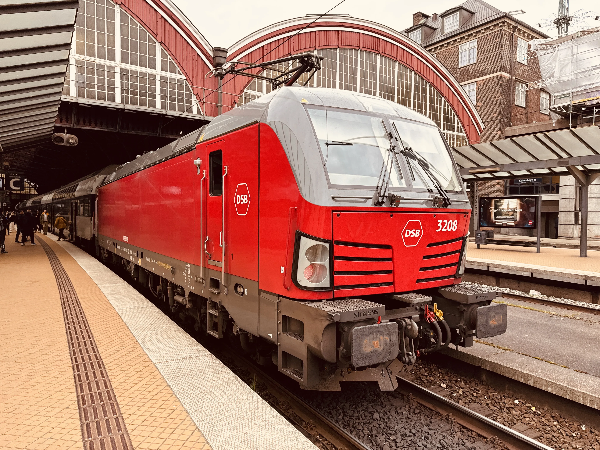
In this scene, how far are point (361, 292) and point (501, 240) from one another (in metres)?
15.0

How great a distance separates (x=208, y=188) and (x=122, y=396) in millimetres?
2601

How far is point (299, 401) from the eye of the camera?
4.64 m

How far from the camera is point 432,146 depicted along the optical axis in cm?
498

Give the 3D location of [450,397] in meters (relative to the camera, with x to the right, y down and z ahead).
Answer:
(1.79, 2.05, 5.04)

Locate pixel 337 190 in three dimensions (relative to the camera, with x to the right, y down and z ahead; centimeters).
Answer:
(34, -31, 382)

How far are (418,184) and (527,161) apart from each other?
10.7 m

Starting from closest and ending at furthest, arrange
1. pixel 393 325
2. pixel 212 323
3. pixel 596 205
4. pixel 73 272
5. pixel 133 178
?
1. pixel 393 325
2. pixel 212 323
3. pixel 133 178
4. pixel 73 272
5. pixel 596 205

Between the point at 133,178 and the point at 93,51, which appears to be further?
the point at 93,51

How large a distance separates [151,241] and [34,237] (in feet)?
56.1

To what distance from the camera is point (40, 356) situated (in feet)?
16.4

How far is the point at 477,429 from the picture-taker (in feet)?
14.1

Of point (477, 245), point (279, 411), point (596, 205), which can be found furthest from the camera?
point (596, 205)

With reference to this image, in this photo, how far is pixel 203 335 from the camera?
715 centimetres

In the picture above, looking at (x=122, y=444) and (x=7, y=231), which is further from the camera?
(x=7, y=231)

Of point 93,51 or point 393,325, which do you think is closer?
point 393,325

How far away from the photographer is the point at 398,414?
4559 mm

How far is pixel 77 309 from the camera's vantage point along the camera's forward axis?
7.37 meters

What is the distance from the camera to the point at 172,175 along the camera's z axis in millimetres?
6766

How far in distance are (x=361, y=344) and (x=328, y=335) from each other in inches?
11.0

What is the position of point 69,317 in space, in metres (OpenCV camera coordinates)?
(-3.73, 1.49, 6.86)

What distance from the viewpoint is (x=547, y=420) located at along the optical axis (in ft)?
15.0

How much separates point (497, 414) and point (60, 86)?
39.2 ft
